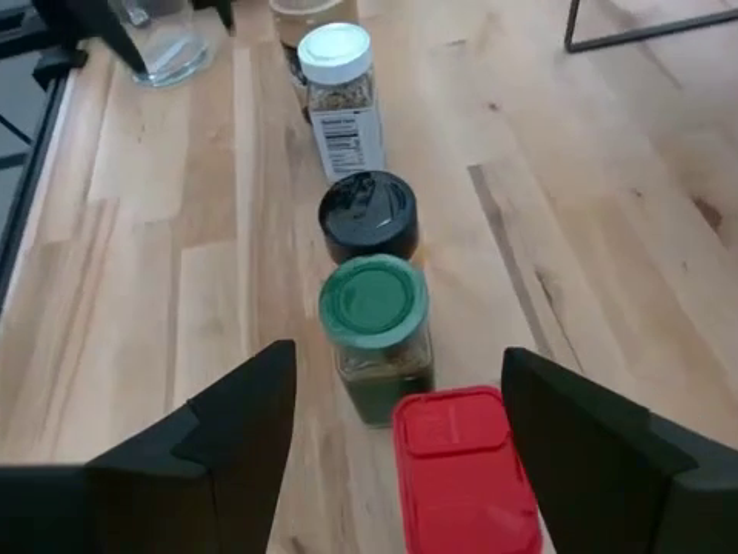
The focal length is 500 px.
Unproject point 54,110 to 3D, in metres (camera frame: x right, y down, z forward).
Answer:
(-0.322, -0.171, 0.498)

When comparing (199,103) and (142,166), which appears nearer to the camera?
(142,166)

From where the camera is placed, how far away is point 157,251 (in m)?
0.37

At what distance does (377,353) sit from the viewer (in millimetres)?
194

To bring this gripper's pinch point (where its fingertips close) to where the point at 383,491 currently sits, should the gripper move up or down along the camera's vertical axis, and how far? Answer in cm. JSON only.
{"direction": "down", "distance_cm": 9.4}

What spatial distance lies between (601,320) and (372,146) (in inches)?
7.21

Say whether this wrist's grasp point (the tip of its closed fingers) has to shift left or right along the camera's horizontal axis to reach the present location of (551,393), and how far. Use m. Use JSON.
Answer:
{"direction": "right", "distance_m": 0.023}

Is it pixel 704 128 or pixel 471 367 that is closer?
pixel 471 367

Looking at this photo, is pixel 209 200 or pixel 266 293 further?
pixel 209 200

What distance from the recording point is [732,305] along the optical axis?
29.1cm

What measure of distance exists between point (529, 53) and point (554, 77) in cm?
4.0

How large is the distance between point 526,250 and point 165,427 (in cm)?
29.7

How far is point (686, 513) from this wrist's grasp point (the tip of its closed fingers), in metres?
0.06

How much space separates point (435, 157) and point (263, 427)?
0.34 metres

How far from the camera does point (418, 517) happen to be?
0.582 ft

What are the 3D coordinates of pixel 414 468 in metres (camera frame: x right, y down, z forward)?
(0.017, 0.072, 0.188)

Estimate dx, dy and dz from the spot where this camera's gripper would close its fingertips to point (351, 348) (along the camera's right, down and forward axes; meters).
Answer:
(-0.015, 0.008, 0.085)

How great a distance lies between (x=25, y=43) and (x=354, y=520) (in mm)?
632

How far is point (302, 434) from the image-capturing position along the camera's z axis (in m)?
0.28

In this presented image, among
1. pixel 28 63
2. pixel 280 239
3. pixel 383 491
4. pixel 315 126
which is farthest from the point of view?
pixel 28 63

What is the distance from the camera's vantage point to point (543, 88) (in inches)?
16.28

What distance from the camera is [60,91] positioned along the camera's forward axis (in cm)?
51.4

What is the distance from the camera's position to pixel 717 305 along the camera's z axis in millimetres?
293

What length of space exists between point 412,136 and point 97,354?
28.4 centimetres

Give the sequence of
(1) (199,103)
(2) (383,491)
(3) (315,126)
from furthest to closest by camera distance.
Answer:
1. (1) (199,103)
2. (3) (315,126)
3. (2) (383,491)

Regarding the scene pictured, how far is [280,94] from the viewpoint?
458mm

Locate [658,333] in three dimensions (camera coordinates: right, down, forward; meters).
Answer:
(0.166, 0.032, 0.288)
